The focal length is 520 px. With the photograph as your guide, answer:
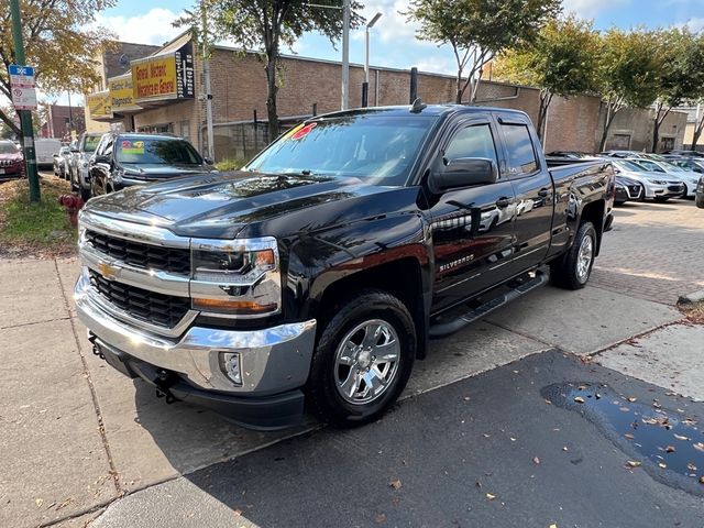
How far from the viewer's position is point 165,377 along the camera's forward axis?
2752 mm

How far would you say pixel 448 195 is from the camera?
12.0ft

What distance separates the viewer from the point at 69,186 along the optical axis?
17.4 m

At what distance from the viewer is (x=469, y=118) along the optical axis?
4137mm

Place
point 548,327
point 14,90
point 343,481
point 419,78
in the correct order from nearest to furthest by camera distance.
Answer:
point 343,481 → point 548,327 → point 14,90 → point 419,78

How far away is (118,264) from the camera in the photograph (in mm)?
2924

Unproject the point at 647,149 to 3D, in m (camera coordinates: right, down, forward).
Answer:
(22.81, -8.88, 39.84)

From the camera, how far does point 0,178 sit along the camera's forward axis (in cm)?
1912

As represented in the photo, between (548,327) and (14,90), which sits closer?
(548,327)

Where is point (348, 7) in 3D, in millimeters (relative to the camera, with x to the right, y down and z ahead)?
(-94, -6275, 12602)

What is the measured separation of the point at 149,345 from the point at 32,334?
109 inches

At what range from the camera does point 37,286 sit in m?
6.31

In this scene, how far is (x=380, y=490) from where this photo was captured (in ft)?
8.96

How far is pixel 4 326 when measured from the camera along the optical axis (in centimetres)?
495

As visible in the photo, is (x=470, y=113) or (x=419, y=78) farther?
(x=419, y=78)

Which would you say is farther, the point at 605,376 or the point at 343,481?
the point at 605,376

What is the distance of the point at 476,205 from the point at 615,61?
28.3 metres

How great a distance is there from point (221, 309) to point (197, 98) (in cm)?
2004

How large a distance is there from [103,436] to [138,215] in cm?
142

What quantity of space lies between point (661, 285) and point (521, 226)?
3.46 metres

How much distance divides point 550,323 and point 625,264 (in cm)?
365

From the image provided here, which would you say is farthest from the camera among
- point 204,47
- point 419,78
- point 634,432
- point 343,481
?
point 419,78

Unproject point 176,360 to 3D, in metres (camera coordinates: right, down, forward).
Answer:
(-0.89, 0.49, 2.61)
